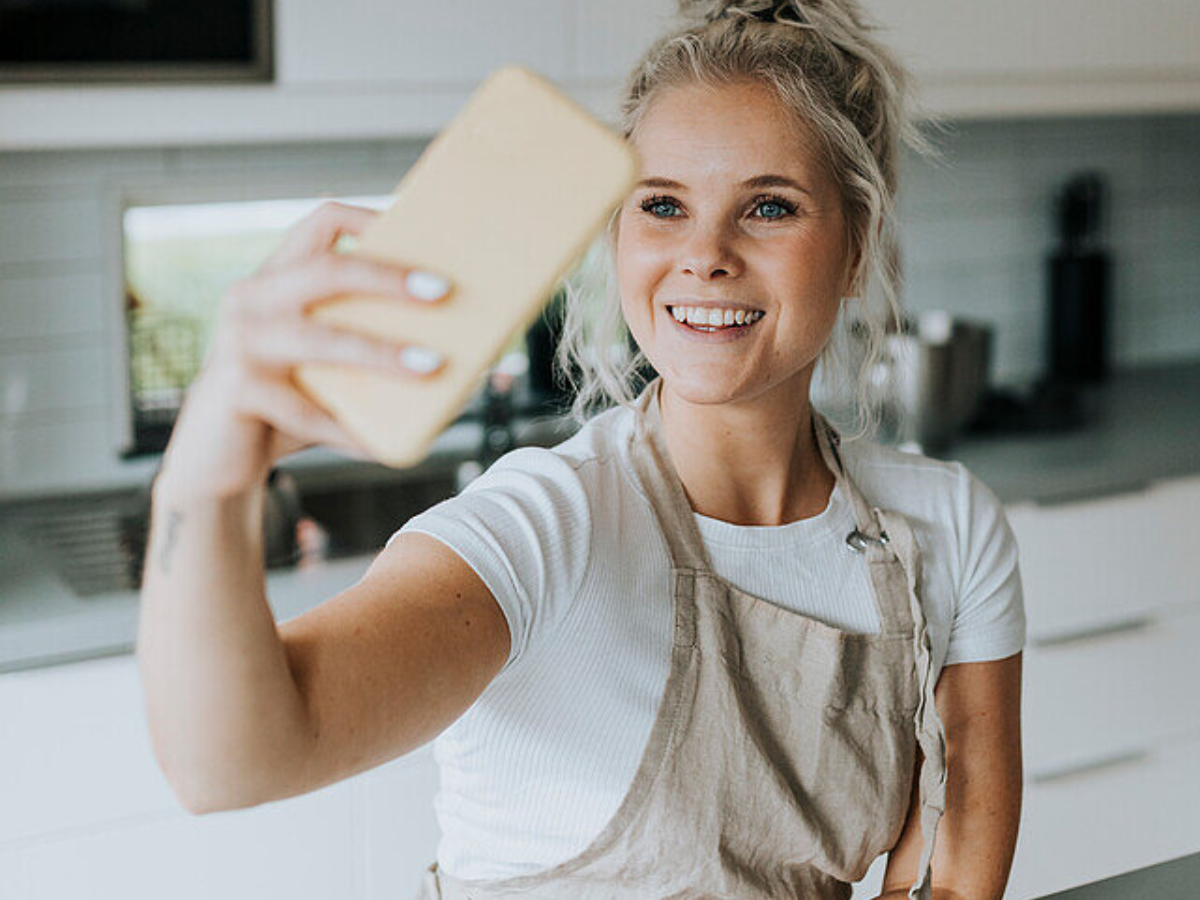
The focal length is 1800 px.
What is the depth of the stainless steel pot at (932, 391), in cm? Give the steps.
Edges: (930, 311), (930, 455)
Physical span ≈ 22.9 cm
Apparent span = 455 - 311 = 144 px
Distance from the camera = focal length · physical span / apparent span = 1800 · 22.9 / 144 = 286.2 cm
